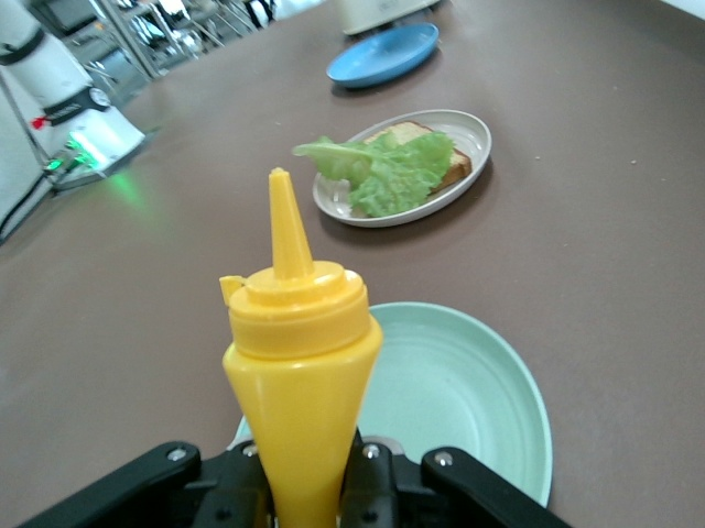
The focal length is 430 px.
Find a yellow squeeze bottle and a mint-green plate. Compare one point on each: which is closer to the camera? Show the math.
Yellow squeeze bottle: pixel (300, 358), depth ≈ 9.6 cm
Mint-green plate: pixel (448, 384), depth ≈ 27.9 cm
Depths: 9.6 < 27.9
Answer: yellow squeeze bottle
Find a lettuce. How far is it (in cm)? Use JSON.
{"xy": [392, 176], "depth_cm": 41.7}
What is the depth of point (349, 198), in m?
0.45
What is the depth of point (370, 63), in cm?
75.4
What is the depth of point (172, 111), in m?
1.05
